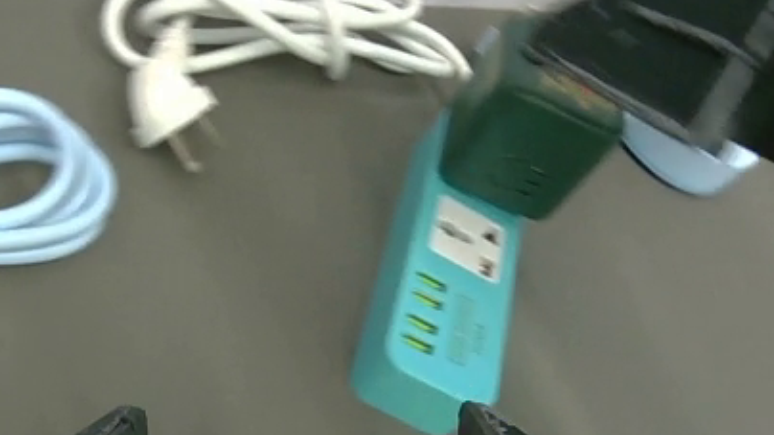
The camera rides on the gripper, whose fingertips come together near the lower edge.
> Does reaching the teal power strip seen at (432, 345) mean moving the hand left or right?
right
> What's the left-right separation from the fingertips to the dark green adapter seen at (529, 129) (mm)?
right: 90mm
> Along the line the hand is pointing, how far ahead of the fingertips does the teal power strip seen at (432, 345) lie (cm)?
9.6cm
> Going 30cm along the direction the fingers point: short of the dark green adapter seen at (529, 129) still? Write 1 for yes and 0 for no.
0
